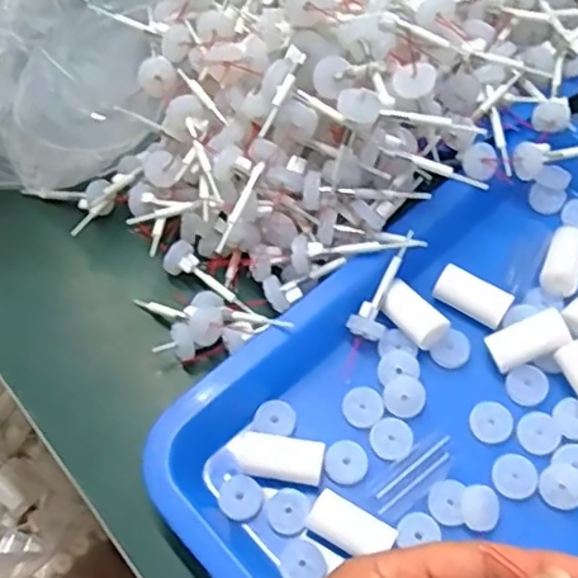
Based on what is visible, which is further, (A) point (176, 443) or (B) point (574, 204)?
(B) point (574, 204)

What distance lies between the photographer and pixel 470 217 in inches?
17.18

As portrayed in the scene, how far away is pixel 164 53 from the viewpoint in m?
0.425

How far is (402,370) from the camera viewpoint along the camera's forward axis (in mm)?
376

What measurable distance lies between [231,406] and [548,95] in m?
0.262

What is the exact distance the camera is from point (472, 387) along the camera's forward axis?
0.380m

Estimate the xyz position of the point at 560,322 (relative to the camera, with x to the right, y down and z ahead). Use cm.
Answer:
(14.0, 1.7, 36.8)

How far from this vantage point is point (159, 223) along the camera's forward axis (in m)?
0.429

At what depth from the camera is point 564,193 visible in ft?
1.432

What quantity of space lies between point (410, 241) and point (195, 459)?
16.1cm

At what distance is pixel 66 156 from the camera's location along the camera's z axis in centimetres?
45.1

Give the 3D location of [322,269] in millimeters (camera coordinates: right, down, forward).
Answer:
(18, -11, 395)

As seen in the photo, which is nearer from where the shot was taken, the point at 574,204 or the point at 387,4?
the point at 387,4

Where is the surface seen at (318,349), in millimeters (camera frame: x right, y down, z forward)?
(16, 32, 385)

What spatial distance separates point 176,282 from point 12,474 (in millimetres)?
403

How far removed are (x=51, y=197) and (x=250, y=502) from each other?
23.7 centimetres

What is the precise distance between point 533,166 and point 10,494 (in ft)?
1.899

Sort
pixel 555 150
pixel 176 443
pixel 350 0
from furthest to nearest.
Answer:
pixel 555 150, pixel 350 0, pixel 176 443

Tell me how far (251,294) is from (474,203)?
0.148m

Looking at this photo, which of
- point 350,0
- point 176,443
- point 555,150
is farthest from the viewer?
point 555,150

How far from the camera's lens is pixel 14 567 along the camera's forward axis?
67.2 cm

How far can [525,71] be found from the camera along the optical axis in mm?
426

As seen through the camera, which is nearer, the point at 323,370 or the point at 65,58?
the point at 323,370
